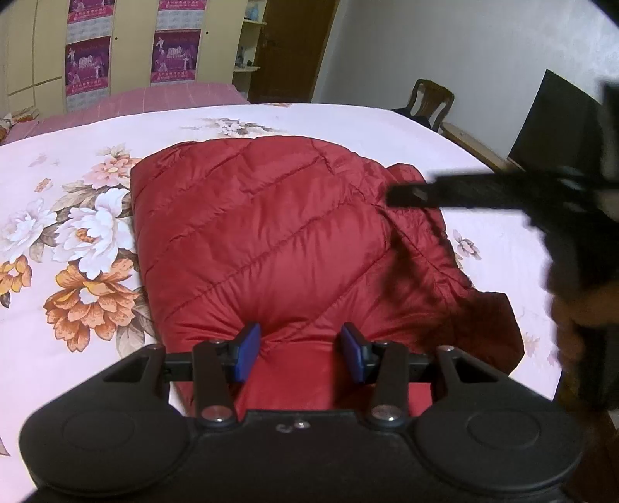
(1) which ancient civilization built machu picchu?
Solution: the inca built machu picchu in the 15th century.
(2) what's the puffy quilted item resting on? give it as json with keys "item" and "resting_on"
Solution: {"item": "red quilted garment", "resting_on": "table with a floral cover"}
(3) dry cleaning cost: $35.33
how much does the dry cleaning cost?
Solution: $35.33
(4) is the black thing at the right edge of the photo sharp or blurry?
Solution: blurry, out of focus
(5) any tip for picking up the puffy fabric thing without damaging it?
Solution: pinch a fold gently and lift slowly
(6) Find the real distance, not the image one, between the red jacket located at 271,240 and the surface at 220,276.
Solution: Somewhere around 1.4in.
